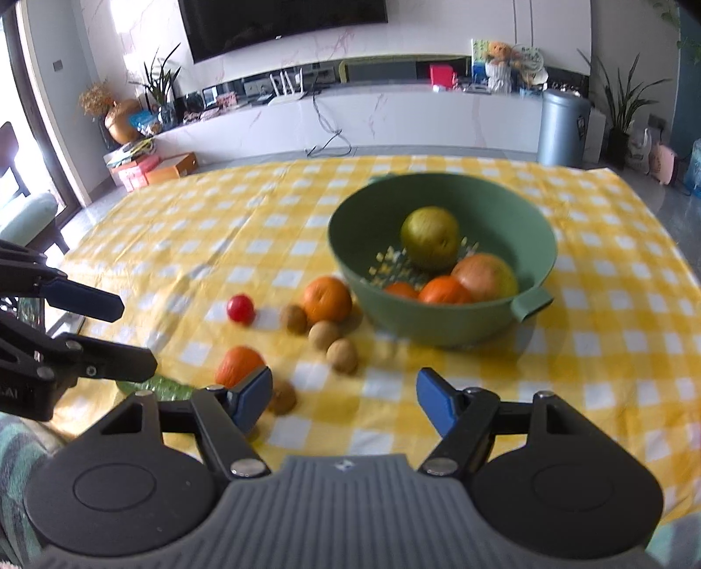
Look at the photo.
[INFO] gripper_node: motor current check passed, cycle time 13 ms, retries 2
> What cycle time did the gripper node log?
13 ms
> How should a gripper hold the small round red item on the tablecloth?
Gently, without squeezing hard.
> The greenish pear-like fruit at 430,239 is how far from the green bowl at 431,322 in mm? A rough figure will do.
They're about 104 mm apart.
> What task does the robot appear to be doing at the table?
It seems to be sorting fruit between the table and a bowl.
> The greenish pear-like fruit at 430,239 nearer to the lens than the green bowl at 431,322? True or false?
False.
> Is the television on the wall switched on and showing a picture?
No, its screen is dark.
